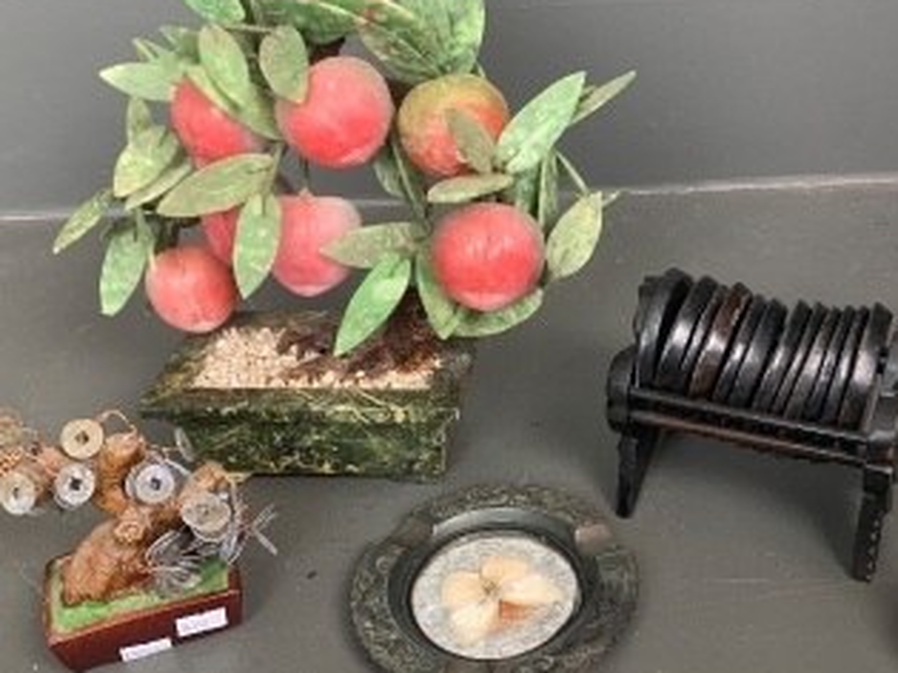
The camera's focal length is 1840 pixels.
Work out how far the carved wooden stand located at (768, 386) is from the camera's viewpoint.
82.2 centimetres
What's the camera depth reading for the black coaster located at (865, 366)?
81.1 centimetres
